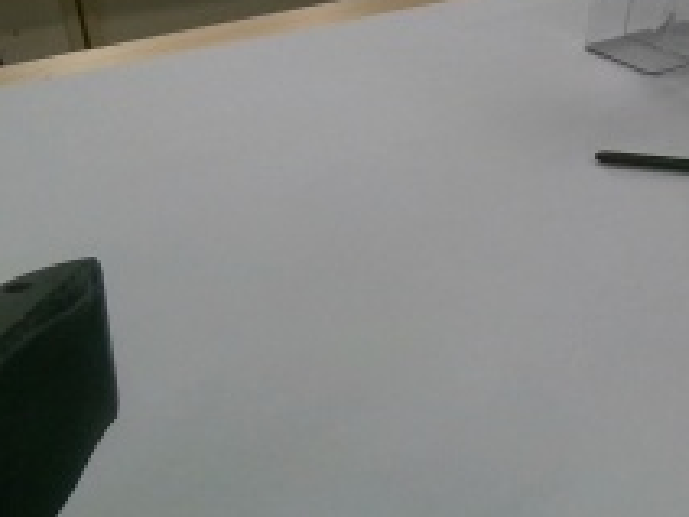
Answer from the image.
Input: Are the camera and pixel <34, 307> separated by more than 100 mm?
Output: no
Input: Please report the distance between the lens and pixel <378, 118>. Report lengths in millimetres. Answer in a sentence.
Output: In this image, the depth of pixel <378, 118> is roughly 375 mm.
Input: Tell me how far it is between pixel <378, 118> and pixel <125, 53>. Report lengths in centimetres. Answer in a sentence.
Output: A straight line from pixel <378, 118> to pixel <125, 53> would be 23.4 cm long.
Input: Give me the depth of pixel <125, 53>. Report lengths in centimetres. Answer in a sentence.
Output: Looking through the camera, pixel <125, 53> is about 51.0 cm away.
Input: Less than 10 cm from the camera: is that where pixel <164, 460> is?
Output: no
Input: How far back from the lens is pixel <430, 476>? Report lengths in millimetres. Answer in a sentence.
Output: The z-distance from the camera to pixel <430, 476> is 199 mm.
